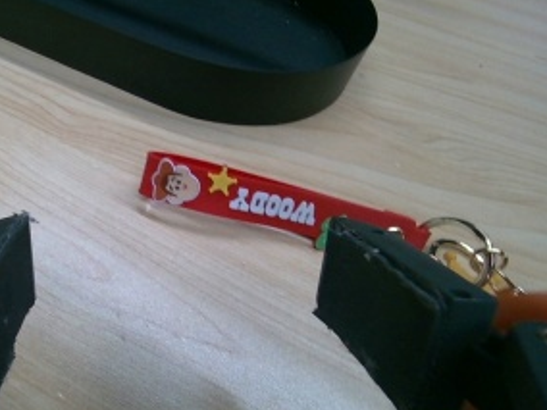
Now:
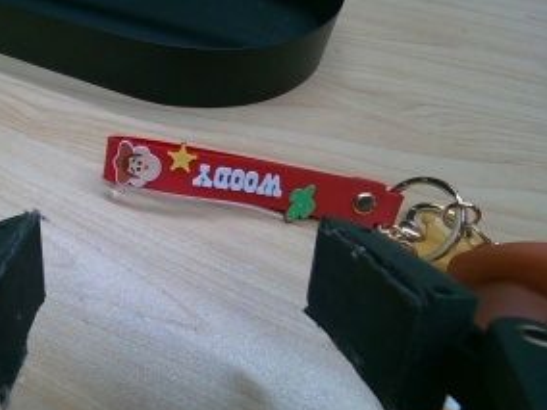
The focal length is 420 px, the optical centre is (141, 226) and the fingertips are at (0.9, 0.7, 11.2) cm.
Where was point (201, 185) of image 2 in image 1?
[238, 208]
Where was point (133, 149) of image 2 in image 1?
[174, 168]
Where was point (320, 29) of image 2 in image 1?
[352, 58]
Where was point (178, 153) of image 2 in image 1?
[218, 175]
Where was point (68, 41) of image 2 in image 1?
[104, 46]
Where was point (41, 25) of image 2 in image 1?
[77, 27]
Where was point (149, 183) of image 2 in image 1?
[186, 203]
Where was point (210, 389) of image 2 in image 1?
out of view
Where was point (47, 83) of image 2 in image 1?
[78, 86]
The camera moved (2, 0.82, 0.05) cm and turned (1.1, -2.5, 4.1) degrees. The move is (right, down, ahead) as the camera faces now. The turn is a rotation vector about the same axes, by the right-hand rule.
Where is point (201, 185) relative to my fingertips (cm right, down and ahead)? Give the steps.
In image 1: (238, 208)
Lens distortion: small
With the camera's turn undone = (238, 208) rotated by (-1.1, 2.5, -4.1) degrees = (256, 208)
Parallax in x = 256 - 201 = 55 px
Pixels from centre = 256 - 141 = 115 px
Depth = (focal length * move right - pixels from centre * move ahead) / parallax = (420 * 2 - 115 * 0.05) / 55 = (840 - 5.75) / 55 = 834.25 / 55 = 15.2 cm
Right of the camera = (x - centre x) * depth / focal length = (201 - 141) * 15.2 / 420 = 2.2 cm
Down from the camera = (y - centre y) * depth / focal length = (185 - 226) * 15.2 / 420 = -1.5 cm
From the fingertips = (right, down, depth) - fingertips = (2.2, -1.5, 15.2) - (0.9, 0.7, 11.2) = (1.3, -2.2, 4.0) cm
Between the fingers? no
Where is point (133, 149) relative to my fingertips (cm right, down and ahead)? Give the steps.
In image 1: (174, 168)
Lens distortion: small
With the camera's turn undone = (174, 168) rotated by (-1.1, 2.5, -4.1) degrees = (188, 173)
Parallax in x = 188 - 133 = 55 px
Pixels from centre = 188 - 141 = 47 px
Depth = (focal length * move right - pixels from centre * move ahead) / parallax = (420 * 2 - 47 * 0.05) / 55 = (840 - 2.35) / 55 = 837.65 / 55 = 15.2 cm
Right of the camera = (x - centre x) * depth / focal length = (133 - 141) * 15.2 / 420 = -0.3 cm
Down from the camera = (y - centre y) * depth / focal length = (149 - 226) * 15.2 / 420 = -2.8 cm
From the fingertips = (right, down, depth) - fingertips = (-0.3, -2.8, 15.2) - (0.9, 0.7, 11.2) = (-1.2, -3.5, 4.0) cm
Between the fingers? no
